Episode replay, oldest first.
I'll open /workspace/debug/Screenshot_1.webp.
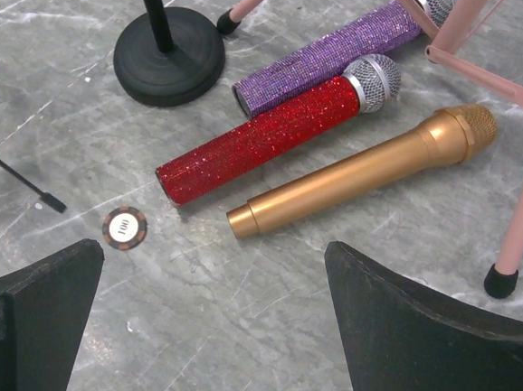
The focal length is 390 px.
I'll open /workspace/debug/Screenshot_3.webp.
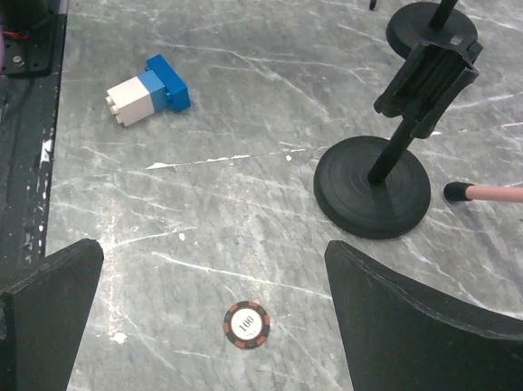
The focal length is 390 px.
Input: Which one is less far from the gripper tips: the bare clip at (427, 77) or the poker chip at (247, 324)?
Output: The bare clip sits closer.
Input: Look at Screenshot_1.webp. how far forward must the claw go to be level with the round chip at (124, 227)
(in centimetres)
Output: Around 12.7 centimeters forward.
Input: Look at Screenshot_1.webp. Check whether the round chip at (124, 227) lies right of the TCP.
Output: no
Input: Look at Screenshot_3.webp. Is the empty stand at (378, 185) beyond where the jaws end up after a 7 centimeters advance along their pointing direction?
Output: yes
